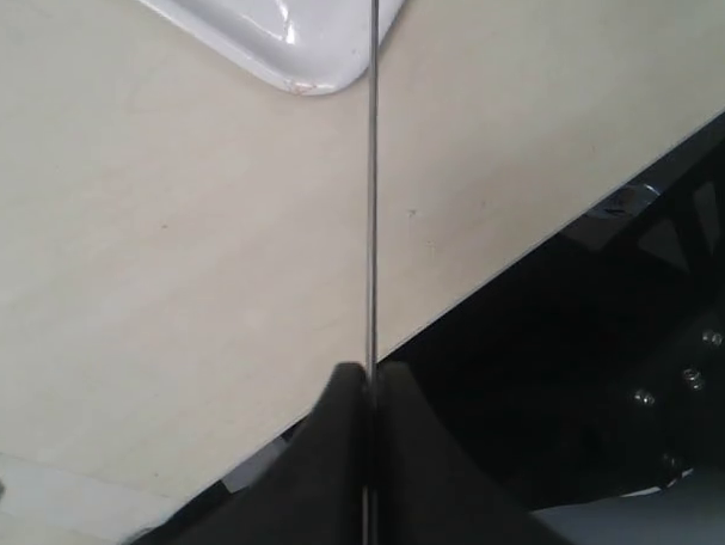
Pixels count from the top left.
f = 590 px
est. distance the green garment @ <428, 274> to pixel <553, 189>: not found
metal skewer in view: true
